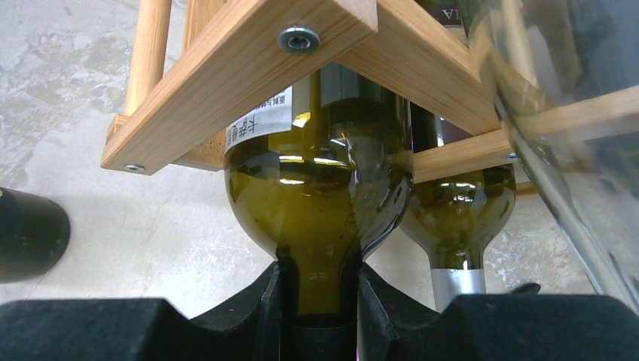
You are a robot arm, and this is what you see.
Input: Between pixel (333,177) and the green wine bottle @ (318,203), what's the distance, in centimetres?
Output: 0.9 cm
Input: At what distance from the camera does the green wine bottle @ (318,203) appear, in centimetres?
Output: 10.0 cm
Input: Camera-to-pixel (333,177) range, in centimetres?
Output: 9.9 cm
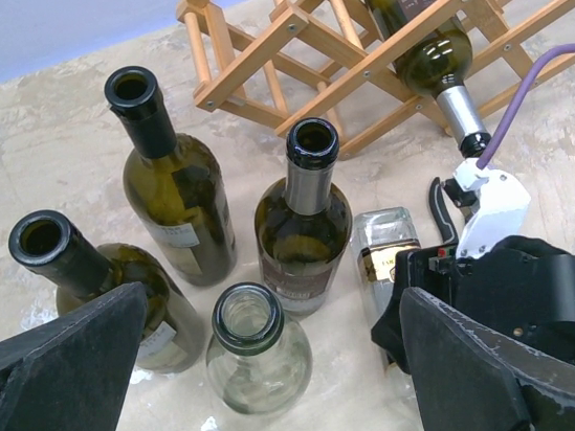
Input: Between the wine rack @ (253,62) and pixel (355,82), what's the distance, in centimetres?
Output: 11.0 cm
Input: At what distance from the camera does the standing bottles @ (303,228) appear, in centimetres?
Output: 31.1 cm
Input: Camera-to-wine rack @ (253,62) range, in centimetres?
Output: 38.0 cm
